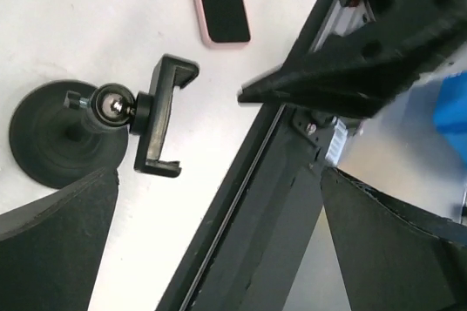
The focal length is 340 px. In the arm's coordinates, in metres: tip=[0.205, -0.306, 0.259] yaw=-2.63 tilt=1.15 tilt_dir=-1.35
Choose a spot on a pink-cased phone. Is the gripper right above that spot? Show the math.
Pink-cased phone: at (204, 30)
Spot straight below the gripper: (162, 179)
Gap right in the picture ≈ 0.121 m
Gap up in the picture ≈ 0.199 m
Picture right, in the arm's axes = (cos(yaw), sin(yaw)) = (cos(-2.63), sin(-2.63)) = (-0.872, -0.490)
Picture up, in the arm's axes = (-sin(yaw), cos(yaw)) = (0.490, -0.872)
Move = gap right × picture right + gap up × picture up = 0.121 × (-0.872, -0.490) + 0.199 × (0.490, -0.872) = (-0.008, -0.233) m
Goal = tip + move = (0.205, -0.306) + (-0.008, -0.233) = (0.197, -0.539) m
Length of the move = √((-0.008)² + (-0.233)²) = 0.233 m
Lined up (within 0.02 m)? 0.233 ≥ 0.02, so no
